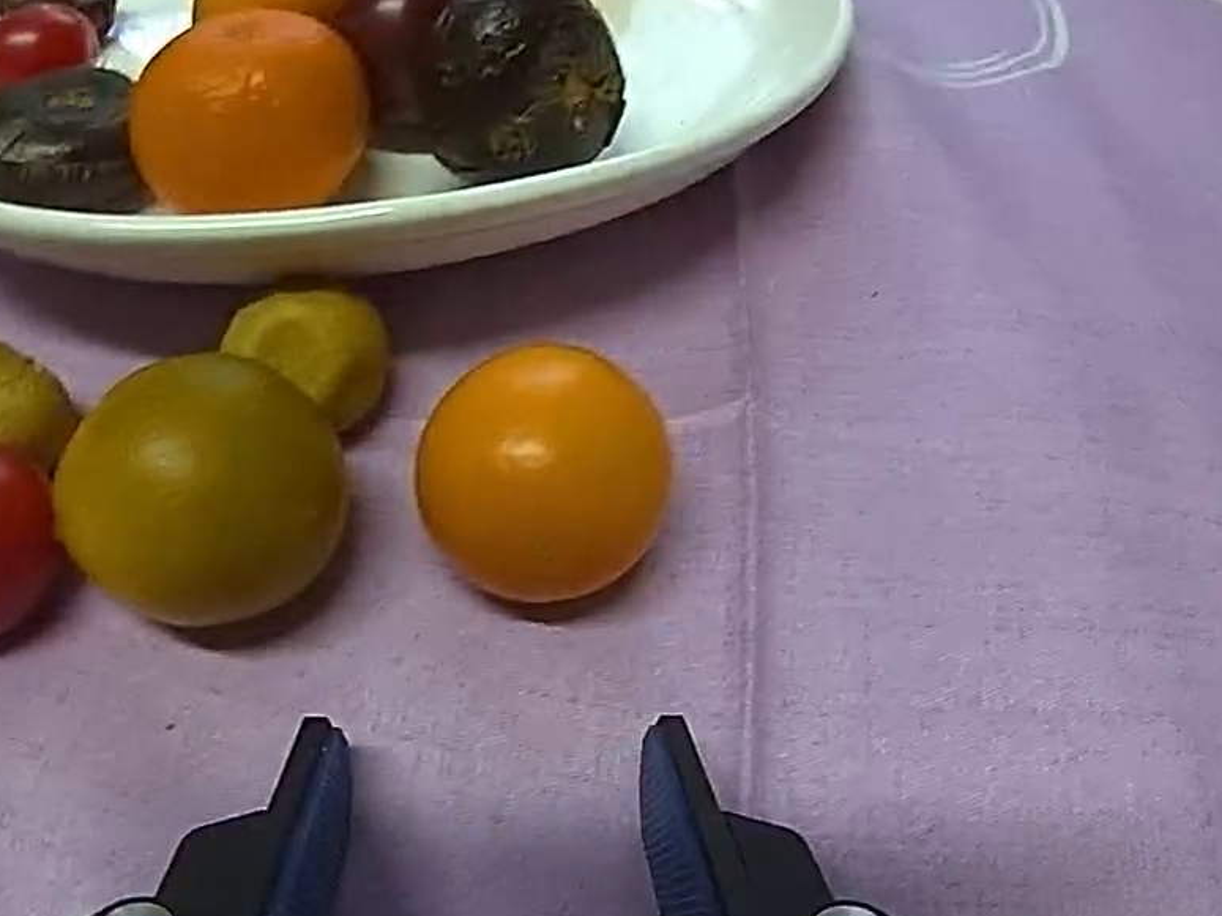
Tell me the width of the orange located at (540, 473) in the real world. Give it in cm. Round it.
Approximately 4 cm.
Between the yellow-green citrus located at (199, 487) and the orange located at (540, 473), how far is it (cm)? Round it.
About 4 cm.
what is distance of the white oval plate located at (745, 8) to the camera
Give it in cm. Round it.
Its depth is about 23 cm.
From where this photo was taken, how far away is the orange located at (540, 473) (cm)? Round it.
Around 12 cm.
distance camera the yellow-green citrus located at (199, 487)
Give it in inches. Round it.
Close to 5 in.
